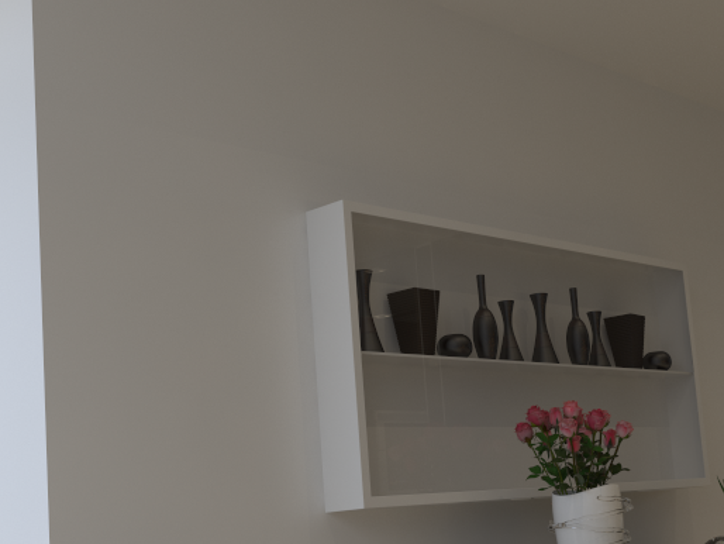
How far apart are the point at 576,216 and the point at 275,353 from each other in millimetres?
1685

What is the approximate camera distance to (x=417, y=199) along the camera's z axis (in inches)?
169

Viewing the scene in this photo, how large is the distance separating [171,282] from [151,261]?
0.08 m

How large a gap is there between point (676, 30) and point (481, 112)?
3.05 ft

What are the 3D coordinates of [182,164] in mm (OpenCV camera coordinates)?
(-501, -302, 3631)

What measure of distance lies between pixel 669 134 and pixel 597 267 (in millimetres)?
1170

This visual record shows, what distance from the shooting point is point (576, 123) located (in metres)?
5.03

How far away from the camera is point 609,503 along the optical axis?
3.74 metres

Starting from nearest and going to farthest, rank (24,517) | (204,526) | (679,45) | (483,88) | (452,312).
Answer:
(24,517), (204,526), (452,312), (483,88), (679,45)

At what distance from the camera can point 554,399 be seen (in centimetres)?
431

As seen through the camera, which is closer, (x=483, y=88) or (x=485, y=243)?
(x=485, y=243)

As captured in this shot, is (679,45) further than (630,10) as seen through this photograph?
Yes

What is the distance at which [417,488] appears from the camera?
377 cm

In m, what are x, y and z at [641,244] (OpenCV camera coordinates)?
(1.18, -0.12, 5.20)

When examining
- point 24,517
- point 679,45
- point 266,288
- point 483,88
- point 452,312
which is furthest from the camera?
point 679,45

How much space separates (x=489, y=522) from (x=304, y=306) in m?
1.03

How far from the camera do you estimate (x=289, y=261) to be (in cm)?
383

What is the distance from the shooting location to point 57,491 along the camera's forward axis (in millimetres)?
3161

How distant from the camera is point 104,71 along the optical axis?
11.5ft

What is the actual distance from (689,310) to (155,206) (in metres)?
2.46

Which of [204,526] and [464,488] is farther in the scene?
[464,488]

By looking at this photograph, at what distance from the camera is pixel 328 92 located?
409 centimetres

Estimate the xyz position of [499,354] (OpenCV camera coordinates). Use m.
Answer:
(0.46, 0.28, 4.16)
